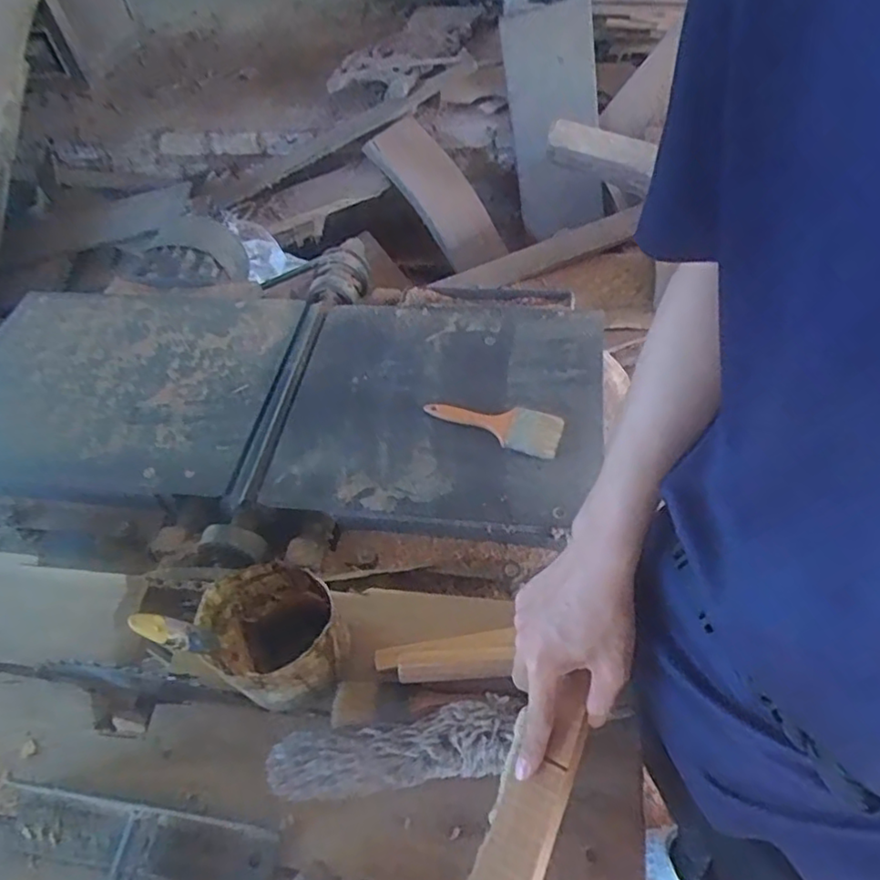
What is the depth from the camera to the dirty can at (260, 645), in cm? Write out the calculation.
Opposite edges: (196, 634), (346, 634)
Real span across the line of sight ≈ 14.3 cm
Span in the image = 346 - 196 = 150 px
Focal length ≈ 640 px
Distance from the camera = focal length × real span / span in the image = 640 × 14.3 / 150 = 61.0 cm
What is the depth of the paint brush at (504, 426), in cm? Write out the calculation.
Opposite edges: (424, 405), (560, 441)
Real span across the line of sight ≈ 19.2 cm
Span in the image = √((560 - 424)² + (441 - 405)²) = 141 px
Distance from the camera = focal length × real span / span in the image = 640 × 19.2 / 141 = 87.1 cm
